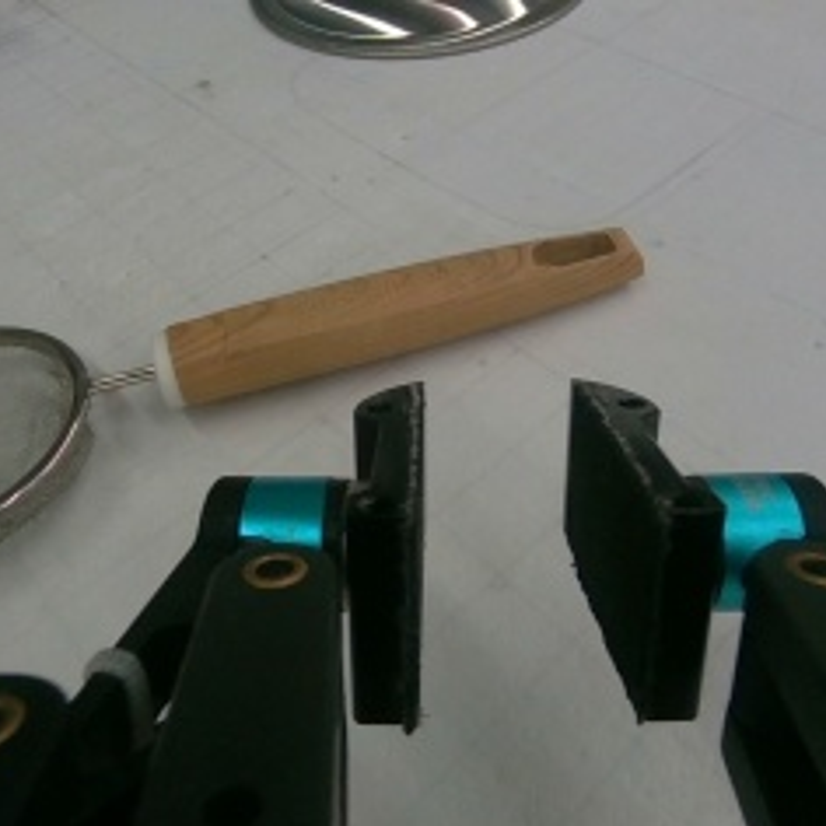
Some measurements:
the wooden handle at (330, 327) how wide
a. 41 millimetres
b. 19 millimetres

b

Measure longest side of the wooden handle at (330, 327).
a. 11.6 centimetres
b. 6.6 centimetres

a

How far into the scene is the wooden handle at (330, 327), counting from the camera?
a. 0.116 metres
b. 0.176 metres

b

